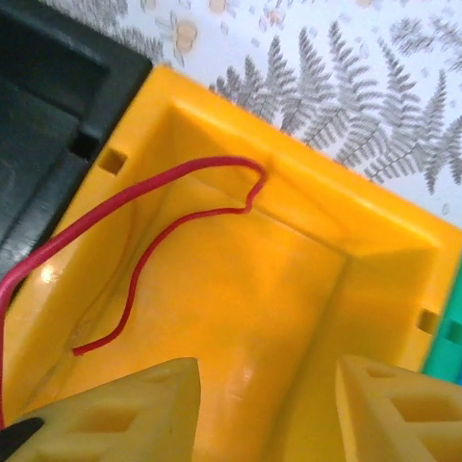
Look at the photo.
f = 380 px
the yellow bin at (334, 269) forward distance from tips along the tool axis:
10.1 cm.
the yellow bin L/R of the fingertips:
Right.
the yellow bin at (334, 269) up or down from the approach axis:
Down.
